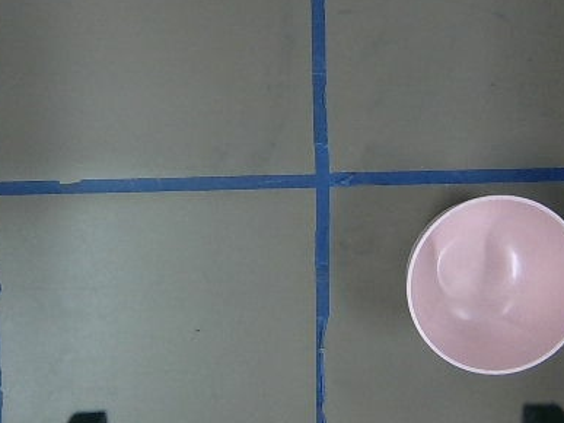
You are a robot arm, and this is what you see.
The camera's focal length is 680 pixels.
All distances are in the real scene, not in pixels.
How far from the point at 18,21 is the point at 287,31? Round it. 19 cm.
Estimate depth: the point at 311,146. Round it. 49 cm.
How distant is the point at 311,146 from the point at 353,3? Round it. 10 cm.
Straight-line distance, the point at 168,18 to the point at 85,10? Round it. 6 cm.
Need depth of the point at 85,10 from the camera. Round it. 47 cm.
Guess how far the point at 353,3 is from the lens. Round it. 47 cm.
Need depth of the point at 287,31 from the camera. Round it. 47 cm.
